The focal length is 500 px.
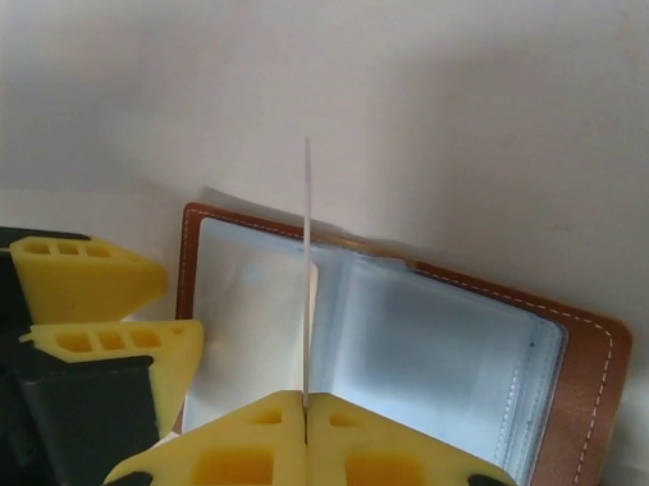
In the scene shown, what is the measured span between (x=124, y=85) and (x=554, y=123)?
0.195 metres

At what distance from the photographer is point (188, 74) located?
8.38 inches

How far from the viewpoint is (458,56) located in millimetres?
147

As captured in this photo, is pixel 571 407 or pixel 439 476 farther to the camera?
pixel 571 407

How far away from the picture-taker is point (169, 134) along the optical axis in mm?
222

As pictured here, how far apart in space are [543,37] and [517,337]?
0.261 feet

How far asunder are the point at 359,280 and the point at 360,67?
0.230ft

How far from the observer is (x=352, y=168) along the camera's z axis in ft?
0.556

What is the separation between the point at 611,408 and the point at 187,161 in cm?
17.6

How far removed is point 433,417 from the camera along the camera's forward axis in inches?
5.87

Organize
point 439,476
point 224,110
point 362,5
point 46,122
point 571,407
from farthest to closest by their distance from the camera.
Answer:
1. point 46,122
2. point 224,110
3. point 362,5
4. point 571,407
5. point 439,476

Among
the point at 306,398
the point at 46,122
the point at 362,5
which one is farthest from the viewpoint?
the point at 46,122

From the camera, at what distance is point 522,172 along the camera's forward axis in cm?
13.9

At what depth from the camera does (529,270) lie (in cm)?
13.9

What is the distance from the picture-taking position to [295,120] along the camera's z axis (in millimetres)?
182

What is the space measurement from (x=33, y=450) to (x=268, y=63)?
0.151 meters

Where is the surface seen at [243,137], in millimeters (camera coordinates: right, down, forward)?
(-32, -42, 197)

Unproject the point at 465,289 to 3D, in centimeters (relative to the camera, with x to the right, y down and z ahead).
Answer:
(4.0, 1.3, 14.6)

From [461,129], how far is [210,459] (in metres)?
0.115

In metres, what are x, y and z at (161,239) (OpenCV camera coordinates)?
(-0.075, -0.001, 0.229)

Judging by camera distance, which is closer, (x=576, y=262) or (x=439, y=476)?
(x=439, y=476)

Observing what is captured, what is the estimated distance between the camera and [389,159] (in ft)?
0.530

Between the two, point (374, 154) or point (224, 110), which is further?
point (224, 110)
